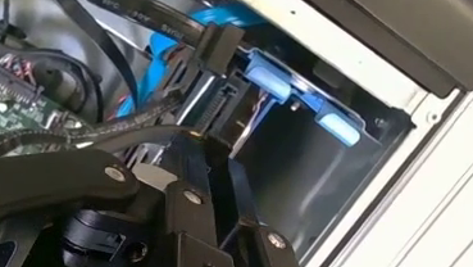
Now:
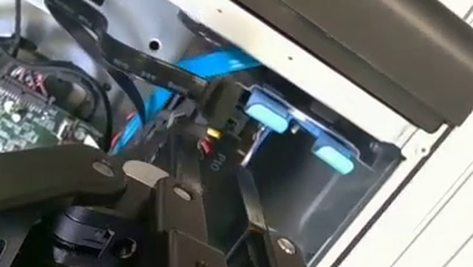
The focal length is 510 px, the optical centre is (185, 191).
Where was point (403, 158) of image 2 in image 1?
[413, 126]
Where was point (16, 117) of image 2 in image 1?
[2, 108]
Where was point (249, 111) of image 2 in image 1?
[249, 74]
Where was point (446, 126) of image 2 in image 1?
[458, 91]
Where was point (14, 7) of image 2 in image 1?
out of view
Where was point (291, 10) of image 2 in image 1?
out of view
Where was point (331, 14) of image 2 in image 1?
out of view
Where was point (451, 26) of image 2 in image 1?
out of view
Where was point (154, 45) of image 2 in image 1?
hidden
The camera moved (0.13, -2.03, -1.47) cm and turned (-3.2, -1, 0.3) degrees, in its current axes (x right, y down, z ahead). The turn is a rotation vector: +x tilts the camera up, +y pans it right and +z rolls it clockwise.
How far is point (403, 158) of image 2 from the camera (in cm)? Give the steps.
Match in image 1: (413, 126)
Lens distortion: small
With the camera's turn undone = (413, 126) rotated by (3.2, 1, -0.3) degrees = (425, 95)
Shift in y = 95 − 158 = -63 px
Pixels from centre = 95 − 191 = -96 px
Depth = (focal length × move down − pixels from centre × move ahead) ÷ shift = (510 × (-2.03) − (-96) × (-1.47)) ÷ (-63) = (-1035.3 − 141.12) ÷ (-63) = -1176.42 ÷ (-63) = 18.7 cm
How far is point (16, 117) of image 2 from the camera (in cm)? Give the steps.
Match in image 1: (2, 108)
Lens distortion: small
With the camera's turn undone = (2, 108) rotated by (3.2, 1, -0.3) degrees = (10, 80)
Shift in y = 80 − 117 = -37 px
Pixels from centre = 80 − 191 = -111 px
Depth = (focal length × move down − pixels from centre × move ahead) ÷ shift = (510 × (-2.03) − (-111) × (-1.47)) ÷ (-37) = (-1035.3 − 163.17) ÷ (-37) = -1198.47 ÷ (-37) = 32.4 cm
